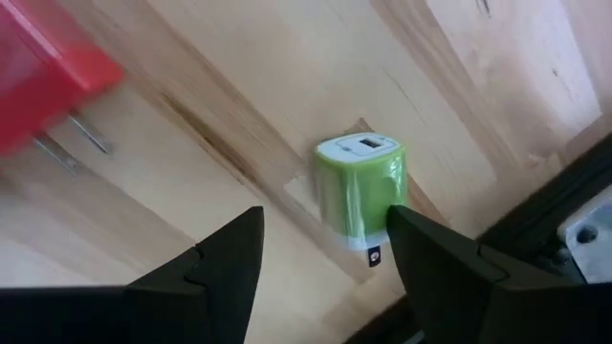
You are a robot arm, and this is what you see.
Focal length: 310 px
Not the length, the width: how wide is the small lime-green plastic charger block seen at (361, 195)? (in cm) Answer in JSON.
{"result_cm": 3.4}
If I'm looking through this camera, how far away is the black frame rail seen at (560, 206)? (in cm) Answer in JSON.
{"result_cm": 14.6}
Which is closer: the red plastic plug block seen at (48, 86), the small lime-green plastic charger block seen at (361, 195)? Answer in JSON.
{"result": "red plastic plug block"}
